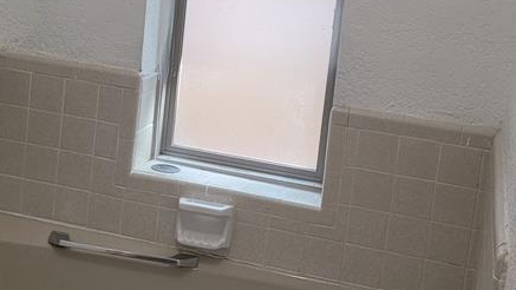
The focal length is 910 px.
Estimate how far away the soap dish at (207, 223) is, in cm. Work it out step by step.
Endpoints: (175, 226), (232, 226)
Physical size: about 16.5 cm
Size in the image = 232 - 175 = 57 px
Distance = focal length * physical size / size in the image = 910 * 16.5 / 57 = 263.4 cm
